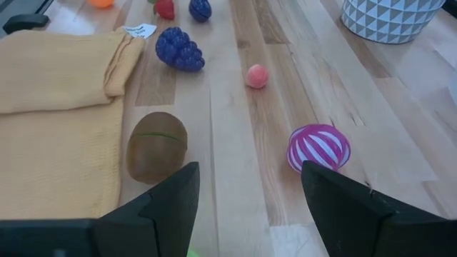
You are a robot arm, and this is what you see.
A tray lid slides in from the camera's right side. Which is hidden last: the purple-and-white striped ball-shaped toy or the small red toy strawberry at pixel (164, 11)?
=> the small red toy strawberry
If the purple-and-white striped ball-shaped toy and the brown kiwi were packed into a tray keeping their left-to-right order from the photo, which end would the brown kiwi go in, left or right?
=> left
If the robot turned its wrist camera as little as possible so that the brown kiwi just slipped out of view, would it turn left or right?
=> right
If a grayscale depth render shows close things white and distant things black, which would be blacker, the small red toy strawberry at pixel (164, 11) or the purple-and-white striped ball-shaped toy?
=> the small red toy strawberry
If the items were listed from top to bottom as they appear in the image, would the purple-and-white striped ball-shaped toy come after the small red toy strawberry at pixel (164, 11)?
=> yes
